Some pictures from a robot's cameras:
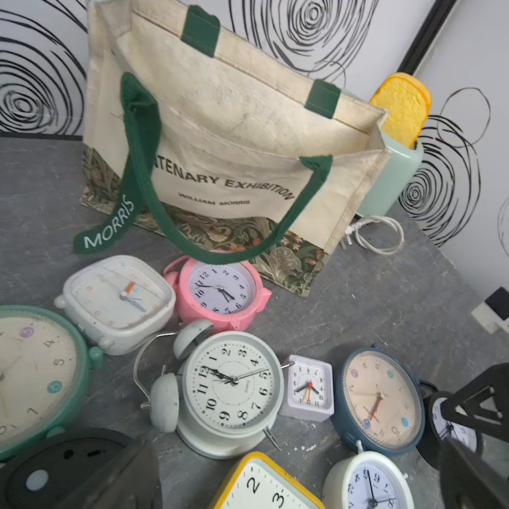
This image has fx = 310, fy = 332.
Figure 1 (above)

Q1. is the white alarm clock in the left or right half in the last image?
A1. left

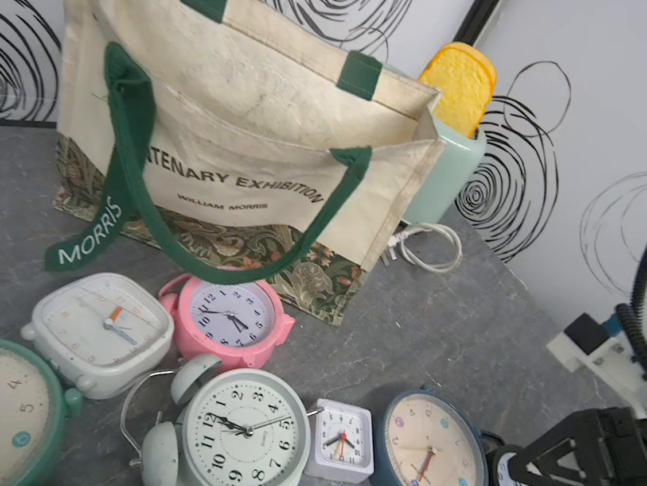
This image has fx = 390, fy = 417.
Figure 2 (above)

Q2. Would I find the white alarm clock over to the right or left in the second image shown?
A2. left

